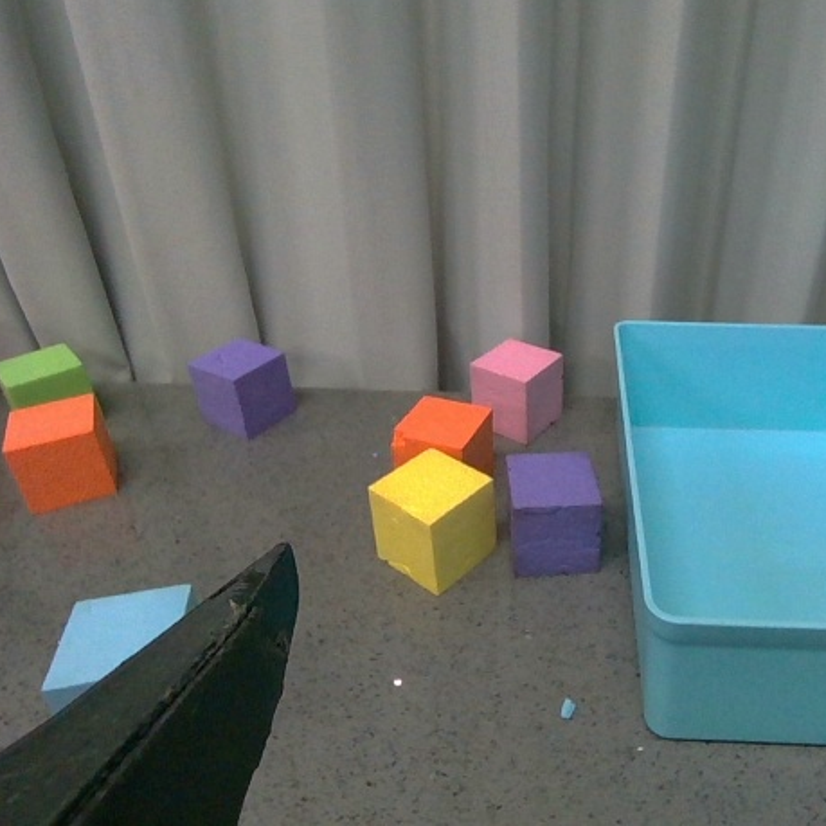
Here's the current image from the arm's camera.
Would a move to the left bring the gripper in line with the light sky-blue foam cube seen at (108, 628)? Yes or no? yes
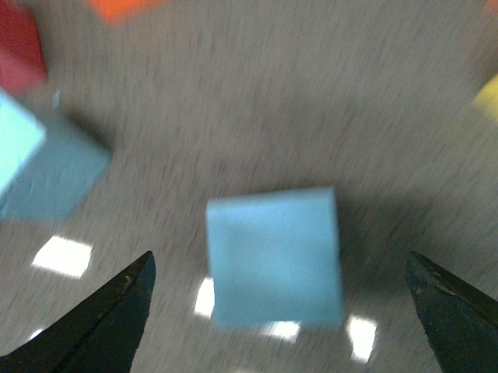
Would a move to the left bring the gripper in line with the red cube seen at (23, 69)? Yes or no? yes
